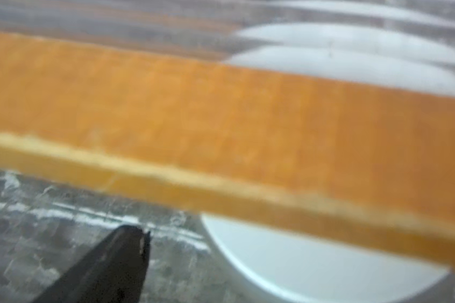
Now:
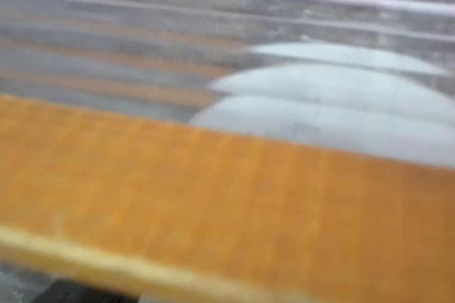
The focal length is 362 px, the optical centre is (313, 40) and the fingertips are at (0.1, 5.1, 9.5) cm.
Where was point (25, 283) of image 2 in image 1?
[44, 246]
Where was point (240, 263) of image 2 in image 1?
[264, 170]
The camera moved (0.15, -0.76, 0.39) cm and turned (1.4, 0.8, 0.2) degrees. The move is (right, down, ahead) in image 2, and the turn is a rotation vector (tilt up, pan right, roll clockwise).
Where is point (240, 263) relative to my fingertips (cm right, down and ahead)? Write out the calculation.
Match in image 1: (264, 170)
Lens distortion: small
With the camera's turn undone = (264, 170) rotated by (-1.4, -0.8, -0.2) degrees = (259, 181)
Disparity in y = 181 - 263 = -82 px
Pixels from centre = 181 - 40 = 141 px
Depth = (focal length * move down - pixels from centre * move ahead) / disparity = (362 * (-0.76) - 141 * 0.39) / (-82) = (-275.12 - 54.99) / (-82) = -330.11 / (-82) = 4.0 cm
Right of the camera ≈ -0.8 cm
Down from the camera ≈ 2.3 cm
From the fingertips = (right, down, depth) - fingertips = (-0.8, 2.3, 4.0) - (0.1, 5.1, 9.5) = (-0.9, -2.8, -5.5) cm
Between the fingers? no
